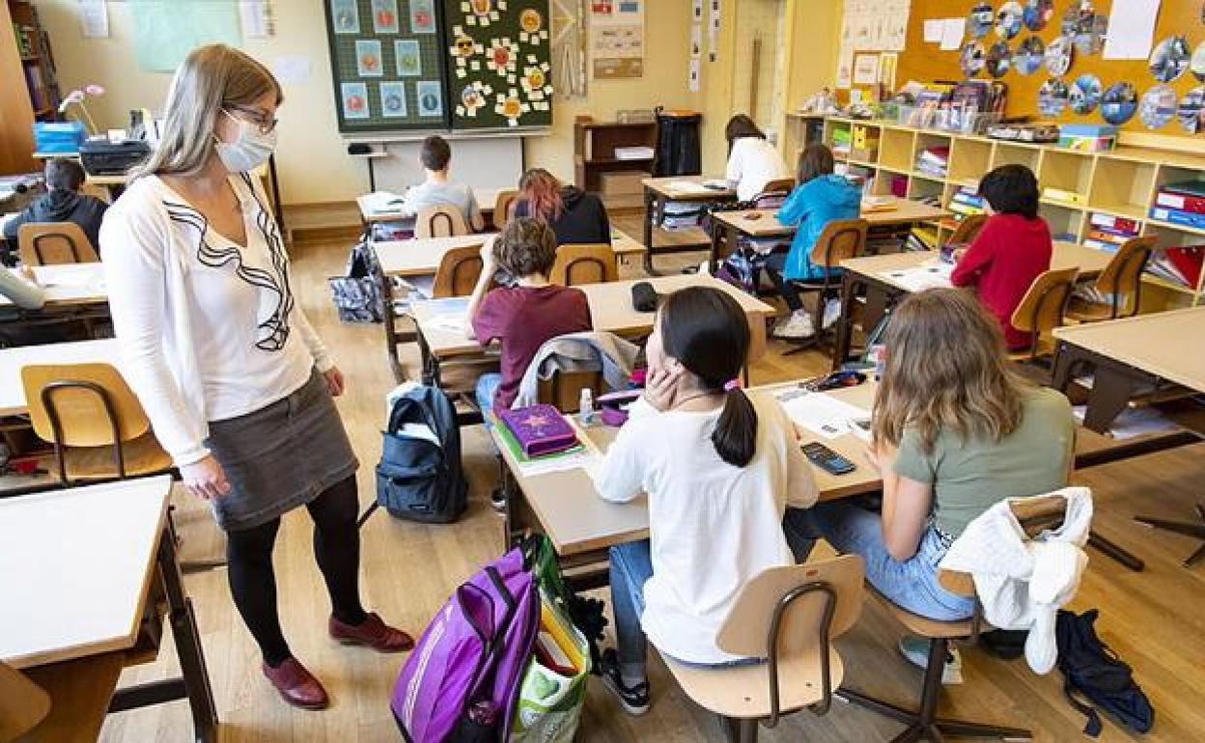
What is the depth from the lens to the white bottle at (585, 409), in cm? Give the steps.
Edge pixels: (586, 387), (586, 426)
True size across the line of sight ≈ 10.5 cm
Size in the image = 426 - 387 = 39 px
Focal length ≈ 830 px
Depth = focal length · true size / size in the image = 830 · 10.5 / 39 = 223.5 cm
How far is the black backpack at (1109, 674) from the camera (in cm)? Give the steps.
Edge pixels: (1072, 611), (1134, 732)
True size across the line of sight ≈ 36.9 cm
Size in the image = √((1134 - 1072)² + (732 - 611)²) = 136 px
Depth = focal length · true size / size in the image = 830 · 36.9 / 136 = 225.2 cm
